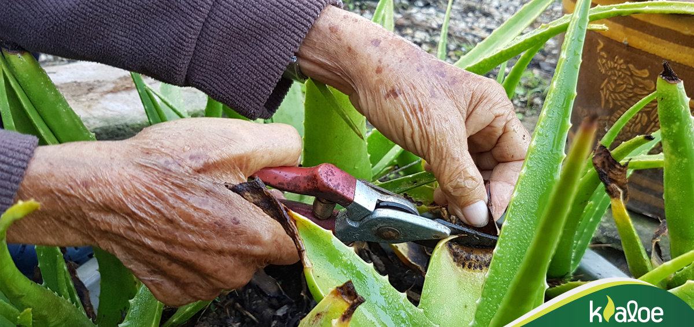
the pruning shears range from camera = 317 millimeters
